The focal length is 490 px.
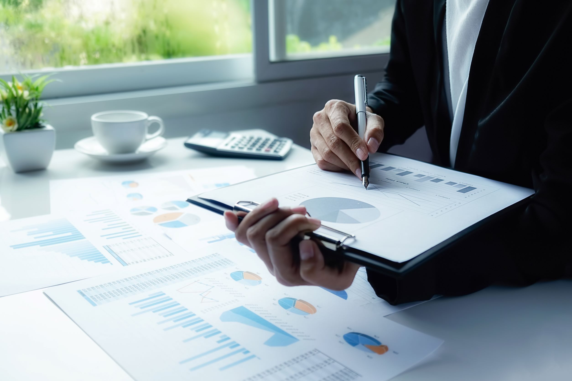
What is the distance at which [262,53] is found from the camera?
1.46 m

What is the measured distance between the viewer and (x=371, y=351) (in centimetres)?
46

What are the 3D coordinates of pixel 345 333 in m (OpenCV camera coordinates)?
(0.06, 0.14, 0.49)

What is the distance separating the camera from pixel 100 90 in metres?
1.35

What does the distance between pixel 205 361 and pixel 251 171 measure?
0.60 m

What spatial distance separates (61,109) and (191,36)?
1.47 ft

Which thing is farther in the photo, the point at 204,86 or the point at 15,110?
the point at 204,86

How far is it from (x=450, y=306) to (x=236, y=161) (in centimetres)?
64

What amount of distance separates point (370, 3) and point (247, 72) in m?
0.53

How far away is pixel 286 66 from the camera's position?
151cm

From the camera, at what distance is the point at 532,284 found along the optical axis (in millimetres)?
586

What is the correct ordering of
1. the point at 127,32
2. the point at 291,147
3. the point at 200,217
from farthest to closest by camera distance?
the point at 127,32, the point at 291,147, the point at 200,217

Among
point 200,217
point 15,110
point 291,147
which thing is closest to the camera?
point 200,217

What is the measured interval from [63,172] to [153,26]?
0.59 metres

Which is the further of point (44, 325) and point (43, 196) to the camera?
point (43, 196)

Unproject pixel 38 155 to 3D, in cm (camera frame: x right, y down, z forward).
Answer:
(-49, -7, 99)

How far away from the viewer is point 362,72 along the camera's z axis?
1.68 meters

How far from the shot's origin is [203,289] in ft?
1.86

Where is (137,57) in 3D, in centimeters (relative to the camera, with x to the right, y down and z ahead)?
(-42, -38, 141)

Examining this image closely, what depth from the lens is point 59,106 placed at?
1224 millimetres

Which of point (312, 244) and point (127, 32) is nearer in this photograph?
point (312, 244)

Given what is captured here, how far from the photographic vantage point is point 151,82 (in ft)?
4.65

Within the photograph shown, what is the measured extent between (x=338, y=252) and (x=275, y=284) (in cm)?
14
